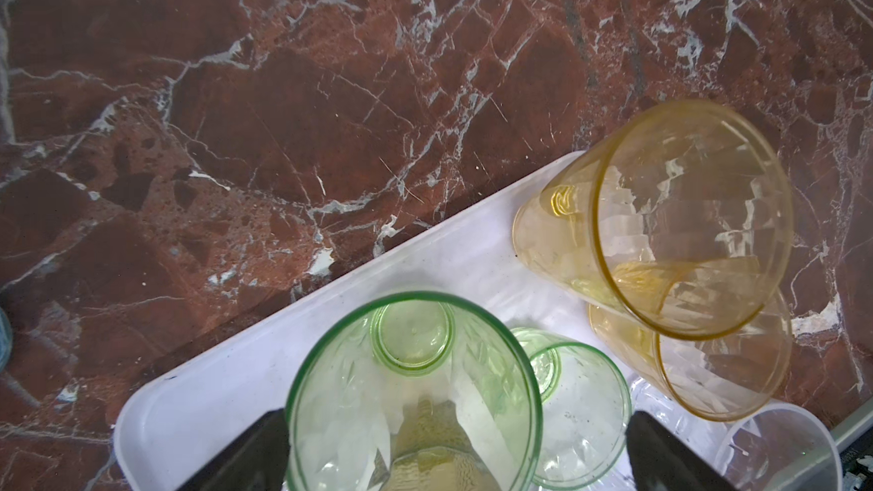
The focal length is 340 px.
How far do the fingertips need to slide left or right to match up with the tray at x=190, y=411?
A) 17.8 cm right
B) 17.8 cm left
B
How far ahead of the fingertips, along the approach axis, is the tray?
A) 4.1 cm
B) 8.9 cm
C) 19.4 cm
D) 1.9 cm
B
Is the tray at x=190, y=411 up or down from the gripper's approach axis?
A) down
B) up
A
